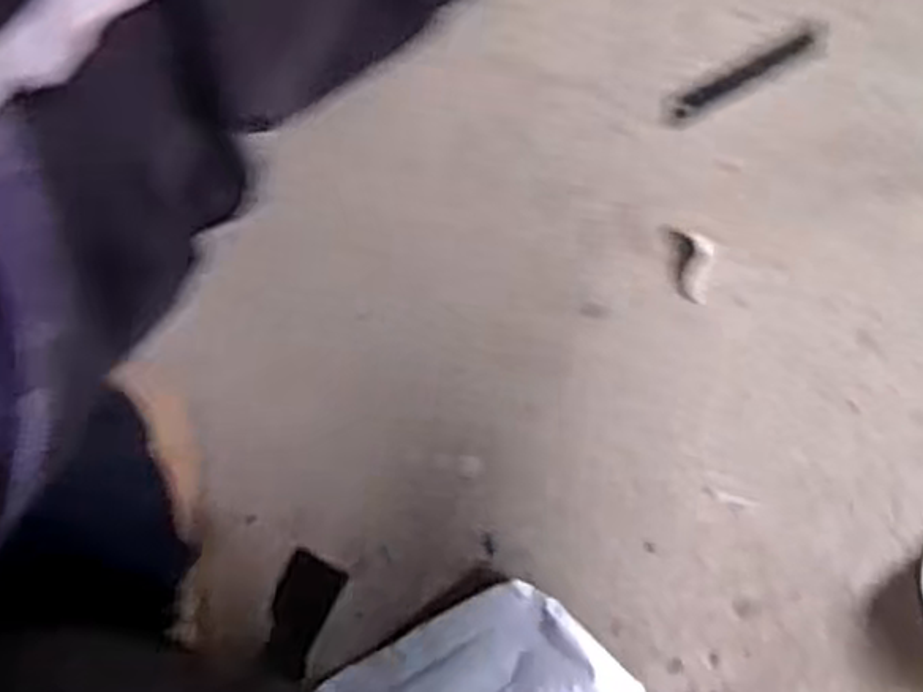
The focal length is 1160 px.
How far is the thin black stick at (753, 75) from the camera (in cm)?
66.6
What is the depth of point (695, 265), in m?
0.658
